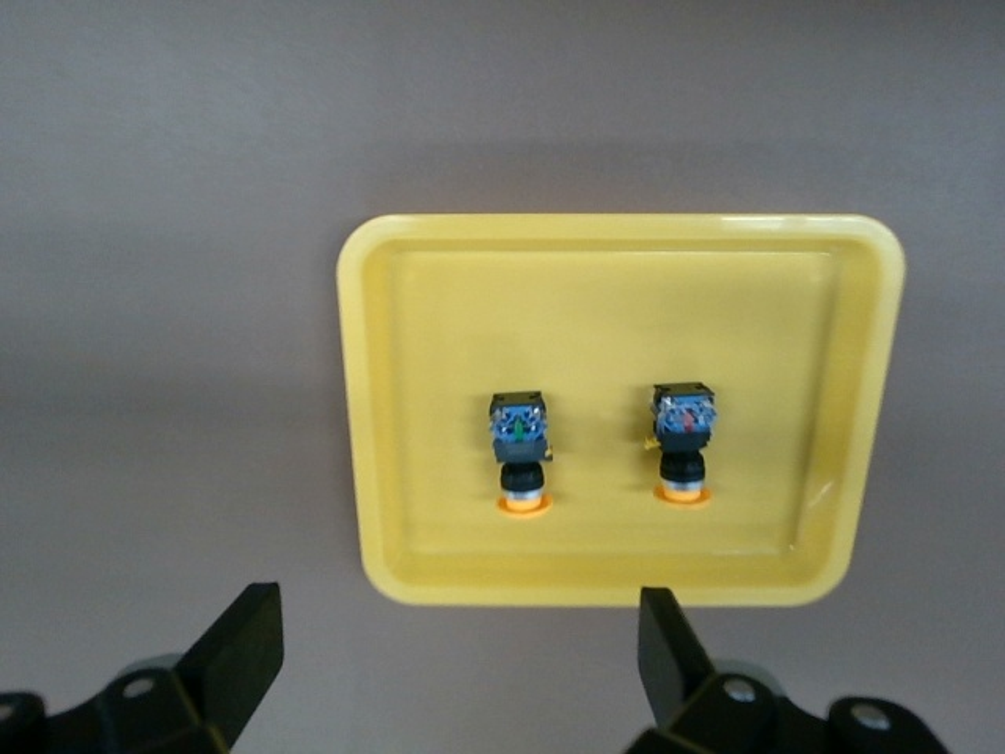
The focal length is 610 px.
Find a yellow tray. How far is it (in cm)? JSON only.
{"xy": [457, 253], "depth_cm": 38.0}
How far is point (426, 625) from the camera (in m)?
0.460
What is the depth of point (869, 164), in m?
0.360
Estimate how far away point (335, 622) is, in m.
0.461
